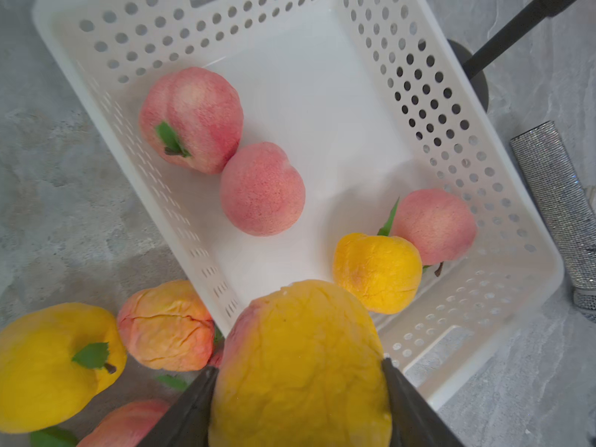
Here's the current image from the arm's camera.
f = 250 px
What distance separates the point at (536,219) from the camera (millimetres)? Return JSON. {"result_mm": 200}
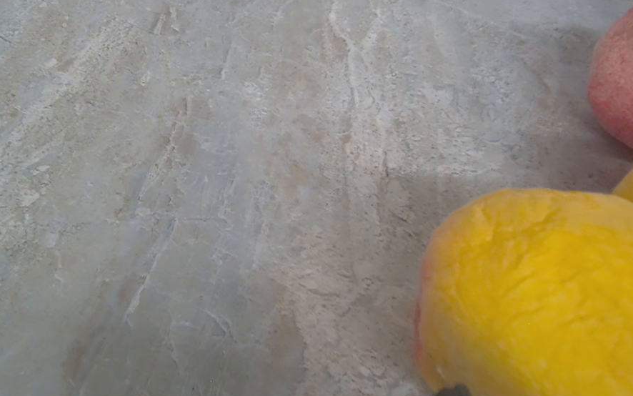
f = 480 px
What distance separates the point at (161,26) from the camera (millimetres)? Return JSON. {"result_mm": 259}
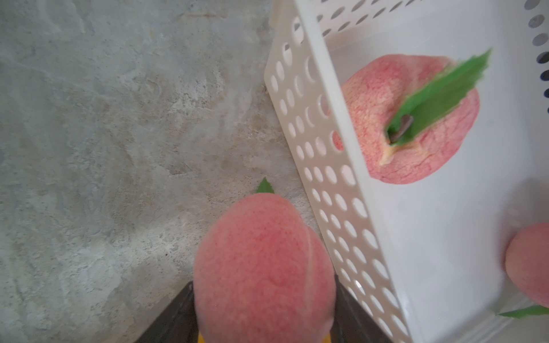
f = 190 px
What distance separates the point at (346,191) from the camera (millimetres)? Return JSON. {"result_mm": 90}
